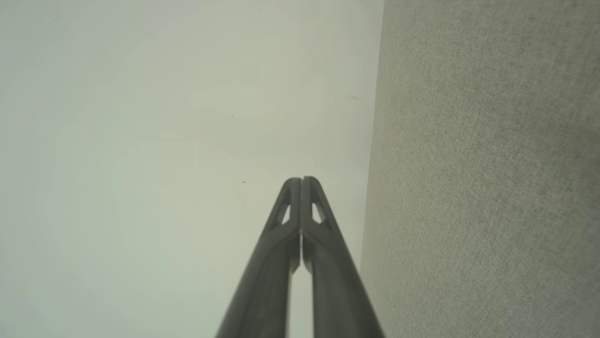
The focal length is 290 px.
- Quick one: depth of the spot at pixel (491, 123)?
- Looks like 169 millimeters.
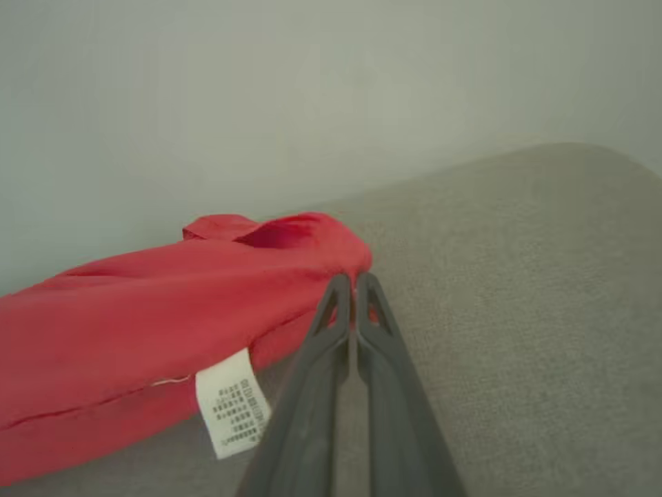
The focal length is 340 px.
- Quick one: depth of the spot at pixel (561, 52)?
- Looks like 395 millimeters.
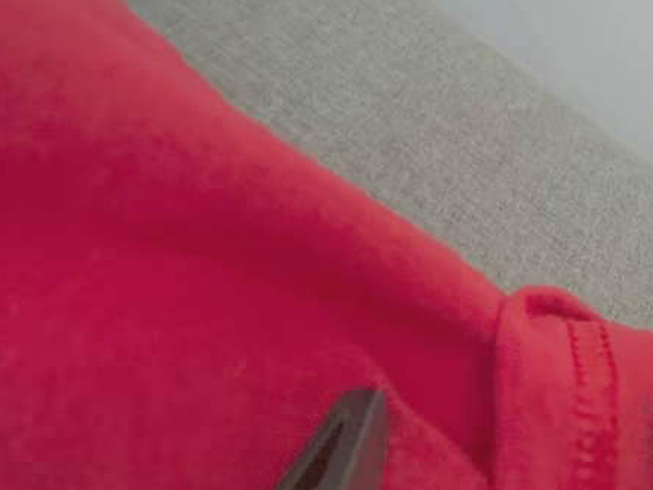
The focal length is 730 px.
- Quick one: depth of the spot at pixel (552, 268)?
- Looks like 156 millimeters.
